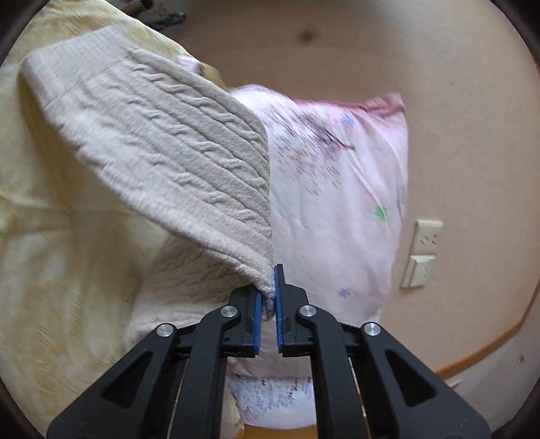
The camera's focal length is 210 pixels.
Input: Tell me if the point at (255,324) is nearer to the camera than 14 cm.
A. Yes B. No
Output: A
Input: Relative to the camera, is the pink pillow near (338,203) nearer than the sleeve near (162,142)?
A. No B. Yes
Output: A
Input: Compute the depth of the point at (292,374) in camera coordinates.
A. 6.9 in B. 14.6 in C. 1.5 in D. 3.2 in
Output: B
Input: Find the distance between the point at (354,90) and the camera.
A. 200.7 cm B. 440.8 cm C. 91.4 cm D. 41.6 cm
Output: D
